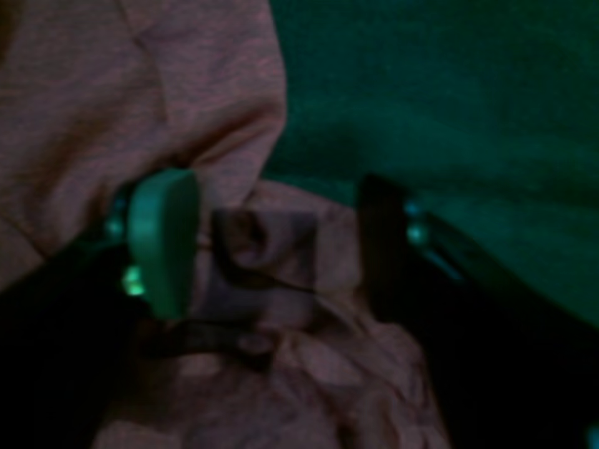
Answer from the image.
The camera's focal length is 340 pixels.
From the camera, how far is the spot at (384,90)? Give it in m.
0.120 m
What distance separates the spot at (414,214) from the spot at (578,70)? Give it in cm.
9.9 cm
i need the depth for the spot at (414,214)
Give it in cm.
8.4 cm
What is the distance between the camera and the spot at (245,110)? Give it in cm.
10.0 cm
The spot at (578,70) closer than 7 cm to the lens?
no
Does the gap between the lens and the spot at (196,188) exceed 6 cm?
yes
